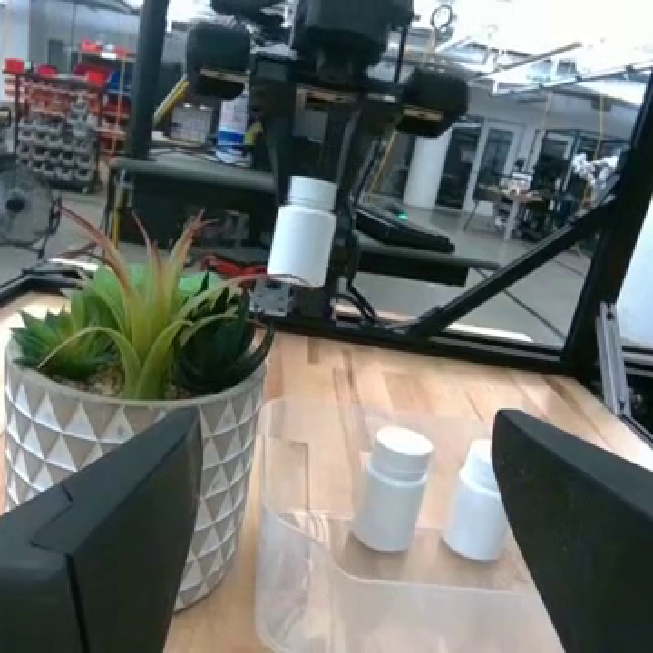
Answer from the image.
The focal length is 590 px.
**What would it take, sideways and vertically, for the arm to point at the white cap at (403,450)?
[A] 5.6cm to the left and 13.9cm up
[B] 5.6cm to the right and 13.9cm up
[C] 5.6cm to the right and 13.9cm down
[D] 5.6cm to the left and 13.9cm down**
[C]

**Find: distance between gripper tips and the white patterned pot at (68,425).
[A] 30.6cm
[B] 18.9cm
[C] 11.7cm**
[B]

**What distance separates the white cap at (403,450) from the camera?
[A] 58.0cm
[B] 23.3cm
[C] 14.7cm
[D] 36.7cm**
[D]

